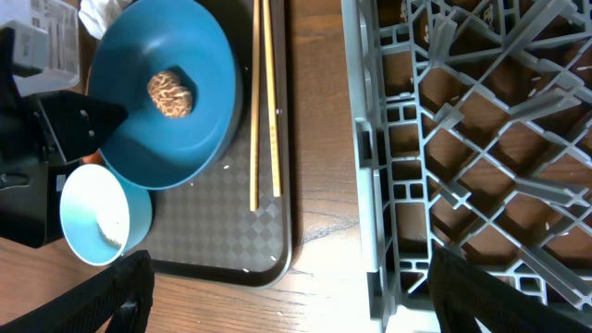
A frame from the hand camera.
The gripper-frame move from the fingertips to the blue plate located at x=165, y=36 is 15.0 cm left, 6.3 cm up and 30.2 cm forward.
